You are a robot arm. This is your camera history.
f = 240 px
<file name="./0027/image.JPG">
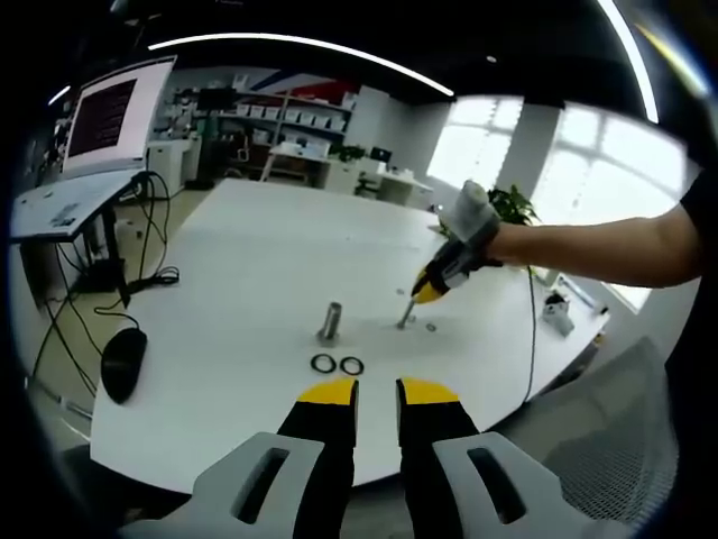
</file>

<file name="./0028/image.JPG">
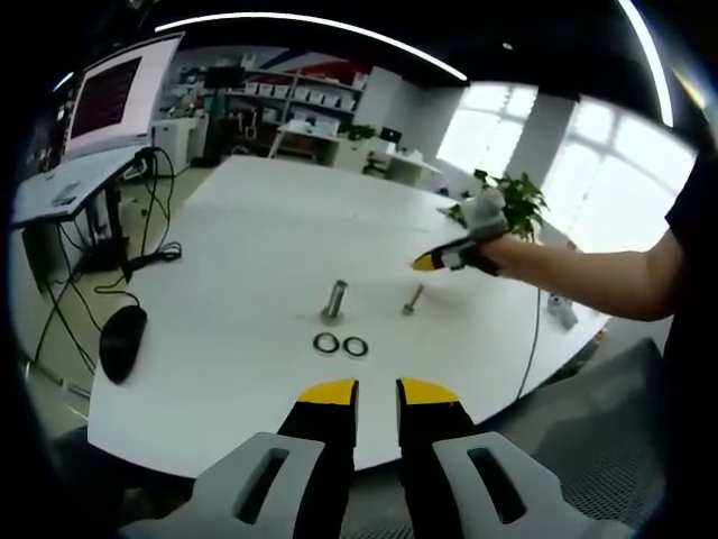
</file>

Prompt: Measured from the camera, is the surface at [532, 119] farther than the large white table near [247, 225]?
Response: yes

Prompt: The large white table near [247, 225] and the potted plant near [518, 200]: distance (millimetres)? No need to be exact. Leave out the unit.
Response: 1029

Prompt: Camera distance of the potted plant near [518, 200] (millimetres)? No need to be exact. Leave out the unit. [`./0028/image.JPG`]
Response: 868

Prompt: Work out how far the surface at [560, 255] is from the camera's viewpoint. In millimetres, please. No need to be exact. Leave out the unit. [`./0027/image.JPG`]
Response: 247

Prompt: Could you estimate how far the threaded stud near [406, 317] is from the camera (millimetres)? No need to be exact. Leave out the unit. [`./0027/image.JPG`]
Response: 425

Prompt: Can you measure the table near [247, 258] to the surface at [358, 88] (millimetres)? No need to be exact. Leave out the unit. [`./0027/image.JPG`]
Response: 5849

